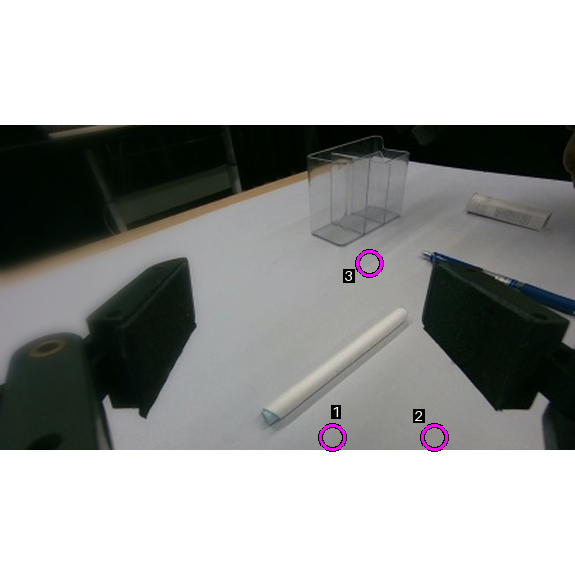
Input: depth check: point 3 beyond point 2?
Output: Yes.
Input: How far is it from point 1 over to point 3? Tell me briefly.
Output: A straight line from point 1 to point 3 would be 203 millimetres long.
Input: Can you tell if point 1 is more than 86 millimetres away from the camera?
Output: Yes.
